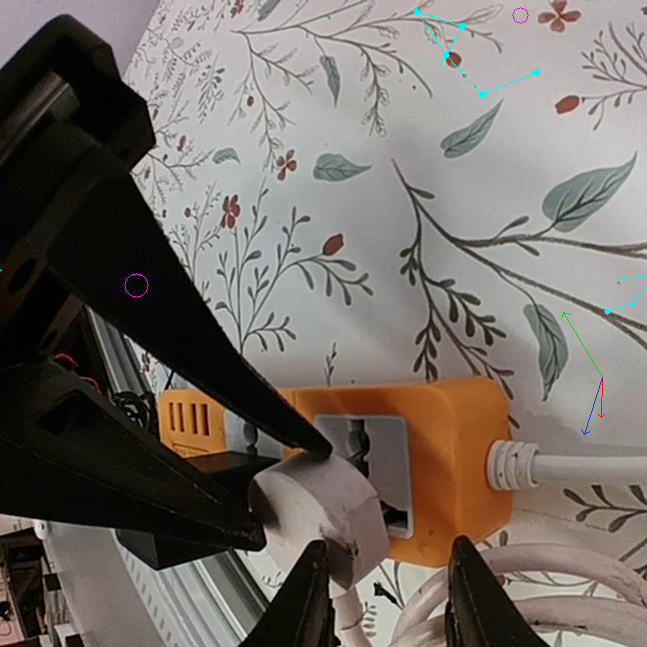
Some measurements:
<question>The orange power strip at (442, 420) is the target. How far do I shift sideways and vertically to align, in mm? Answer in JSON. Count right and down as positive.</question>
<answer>{"right_mm": 13, "down_mm": -22}</answer>
